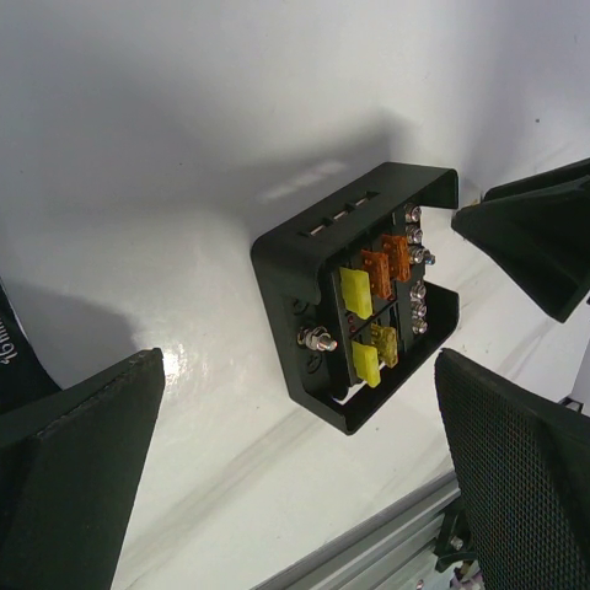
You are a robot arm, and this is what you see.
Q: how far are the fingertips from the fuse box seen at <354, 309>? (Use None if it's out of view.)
4.2 cm

